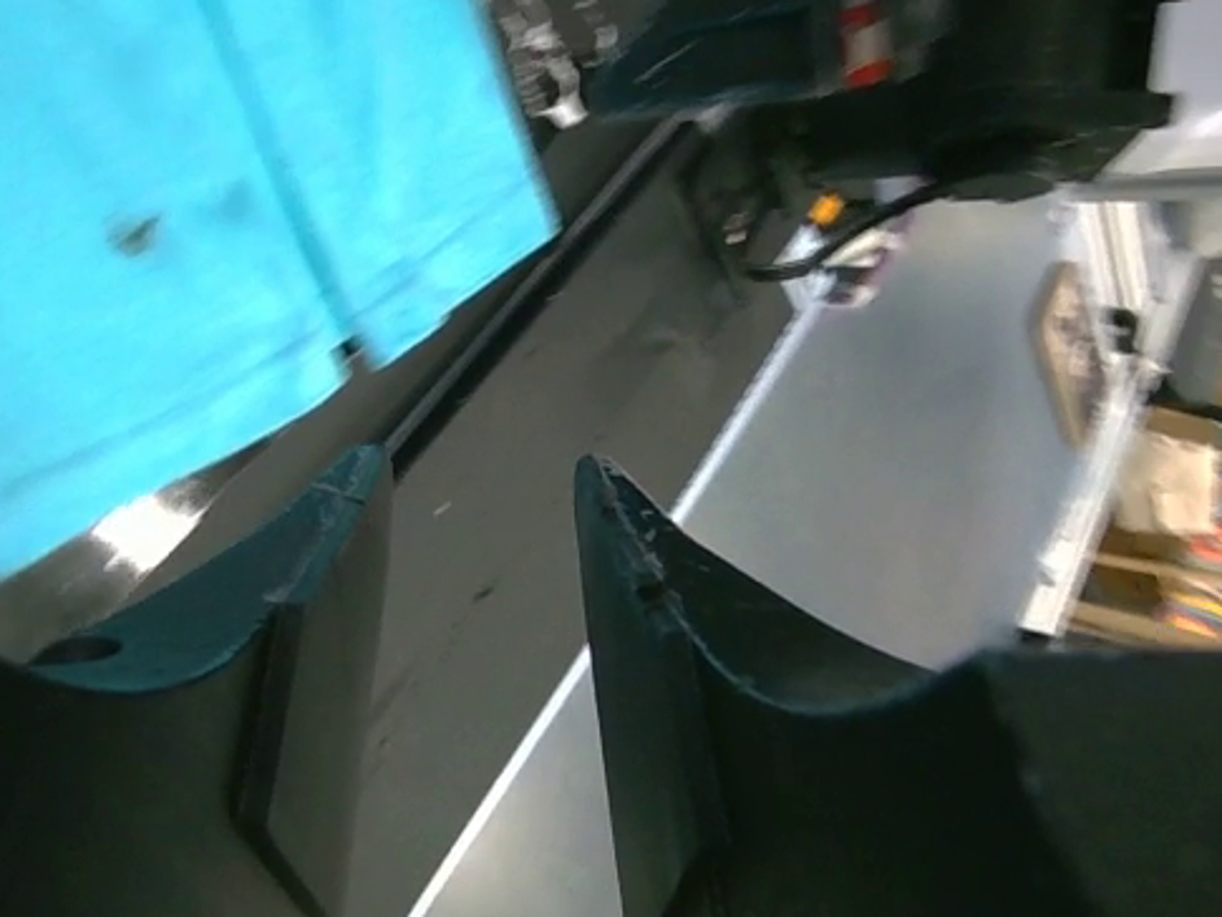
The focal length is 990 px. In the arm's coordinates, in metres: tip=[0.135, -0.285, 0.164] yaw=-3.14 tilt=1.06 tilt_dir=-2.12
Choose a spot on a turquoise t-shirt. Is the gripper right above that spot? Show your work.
Turquoise t-shirt: at (114, 89)
Where the gripper would land: (100, 406)
Offset right in the picture: about 0.003 m
Offset up in the picture: about 0.083 m
Picture right, in the arm's axes = (cos(yaw), sin(yaw)) = (cos(-3.14), sin(-3.14)) = (-1.000, -0.002)
Picture up, in the arm's axes = (-sin(yaw), cos(yaw)) = (0.002, -1.000)
Move = offset right * picture right + offset up * picture up = 0.003 * (-1.000, -0.002) + 0.083 * (0.002, -1.000) = (-0.003, -0.083) m
Target = tip + move = (0.135, -0.285) + (-0.003, -0.083) = (0.132, -0.368) m
Distance to move = sqrt((-0.003)^2 + (-0.083)^2) = 0.083 m
Lined up (within 0.02 m)? 0.083 >= 0.02, so no
